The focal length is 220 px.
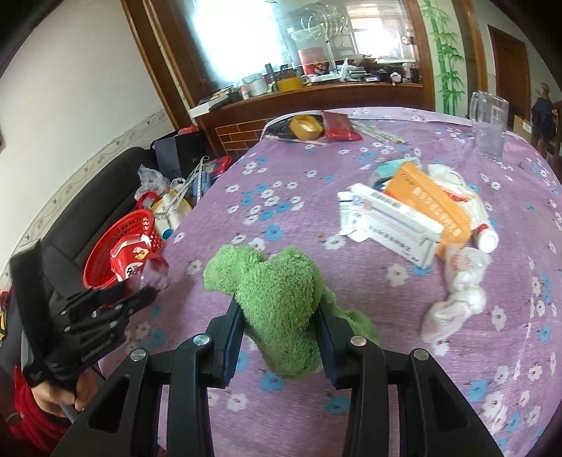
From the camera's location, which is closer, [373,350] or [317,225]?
[373,350]

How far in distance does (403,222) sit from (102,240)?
0.562 m

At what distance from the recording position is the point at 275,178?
38.8cm

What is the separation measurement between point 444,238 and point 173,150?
4.079ft

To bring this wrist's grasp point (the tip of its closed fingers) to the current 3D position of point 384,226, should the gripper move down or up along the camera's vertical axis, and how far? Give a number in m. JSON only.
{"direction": "up", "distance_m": 0.054}

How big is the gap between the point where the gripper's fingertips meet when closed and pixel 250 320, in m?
0.031

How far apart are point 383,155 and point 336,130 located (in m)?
0.137

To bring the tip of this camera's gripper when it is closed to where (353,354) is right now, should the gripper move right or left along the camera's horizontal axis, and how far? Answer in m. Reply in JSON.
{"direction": "right", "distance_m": 0.028}

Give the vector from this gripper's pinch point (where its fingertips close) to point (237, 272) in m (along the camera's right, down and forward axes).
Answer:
(-0.026, -0.018, 0.003)

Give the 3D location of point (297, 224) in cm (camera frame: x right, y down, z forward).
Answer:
(2.7, -2.5, 28.5)

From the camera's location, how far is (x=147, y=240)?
0.295 metres

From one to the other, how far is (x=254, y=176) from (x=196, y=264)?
22.0cm

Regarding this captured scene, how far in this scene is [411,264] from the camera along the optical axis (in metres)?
0.195

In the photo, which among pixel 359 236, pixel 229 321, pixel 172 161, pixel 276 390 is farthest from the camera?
pixel 172 161

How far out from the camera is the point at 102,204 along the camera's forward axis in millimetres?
906

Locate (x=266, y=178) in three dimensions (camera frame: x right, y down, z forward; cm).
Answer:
(-2.1, -12.3, 39.8)

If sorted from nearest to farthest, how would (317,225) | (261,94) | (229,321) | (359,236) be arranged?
(229,321) < (359,236) < (317,225) < (261,94)

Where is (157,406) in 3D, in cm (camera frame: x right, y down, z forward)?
(-4.4, 6.0, 5.2)

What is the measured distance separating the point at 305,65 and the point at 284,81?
0.185 m

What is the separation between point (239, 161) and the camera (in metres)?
0.476

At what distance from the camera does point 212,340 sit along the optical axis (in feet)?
0.252

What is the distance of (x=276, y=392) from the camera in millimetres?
151

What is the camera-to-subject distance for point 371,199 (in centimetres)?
20.7

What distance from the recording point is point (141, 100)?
1.108 metres

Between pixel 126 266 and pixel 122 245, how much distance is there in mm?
42

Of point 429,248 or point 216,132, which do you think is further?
point 216,132

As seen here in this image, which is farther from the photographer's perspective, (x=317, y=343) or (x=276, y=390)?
(x=276, y=390)
